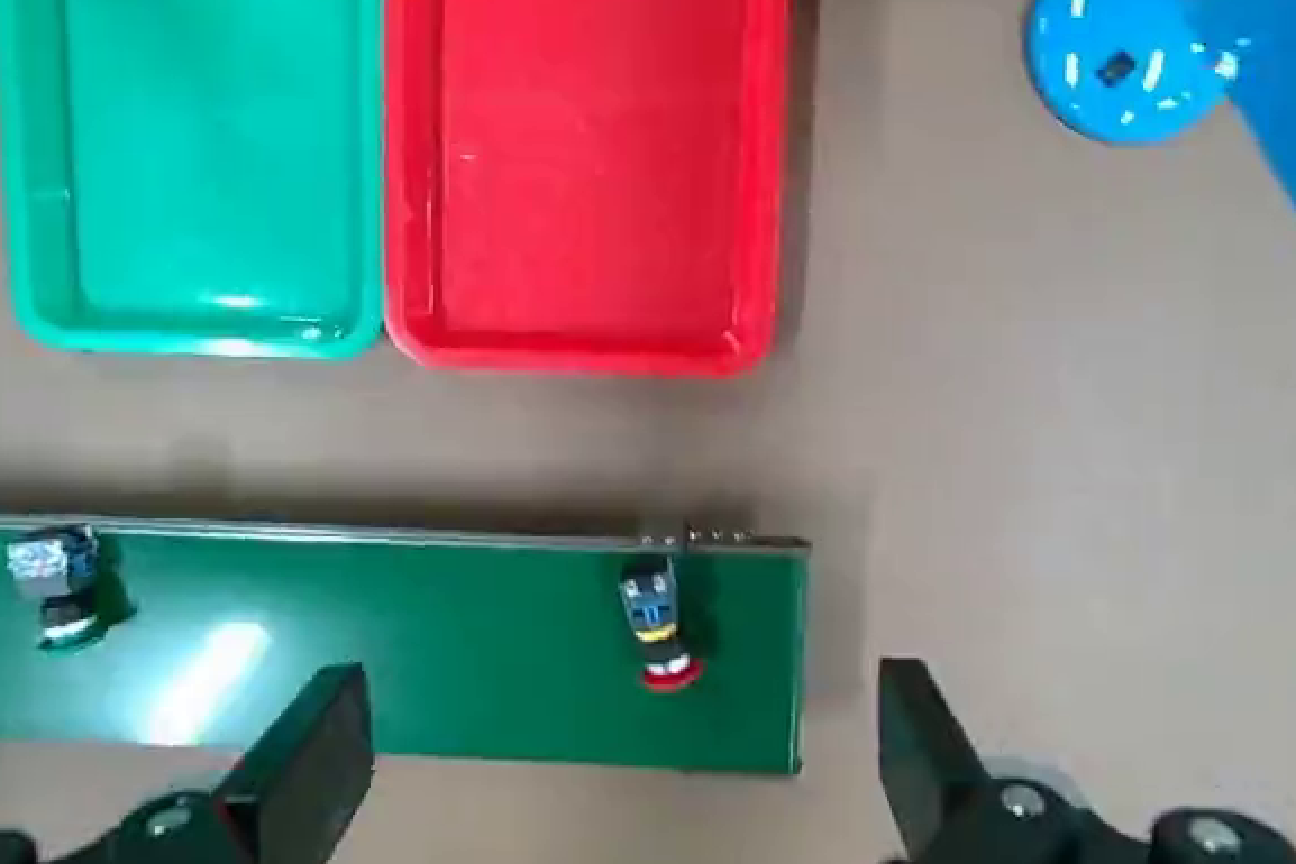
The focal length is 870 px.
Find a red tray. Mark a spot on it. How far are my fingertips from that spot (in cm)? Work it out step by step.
Where the fingertips would meet: at (631, 665), depth ≈ 15.6 cm
Red tray: at (589, 3), depth ≈ 58.6 cm
Ahead = object depth − fingertip depth = 58.6 − 15.6 = 43.0 cm
Right of the fingertips ≈ -5.2 cm
Down from the fingertips ≈ -29.7 cm
Total distance = √(ahead² + right² + down²) = √(43.0² + (-5.2)² + (-29.7)²) = 52.5 cm
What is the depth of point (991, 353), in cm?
60.6
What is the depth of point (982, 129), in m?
0.588
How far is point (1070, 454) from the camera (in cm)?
61.1
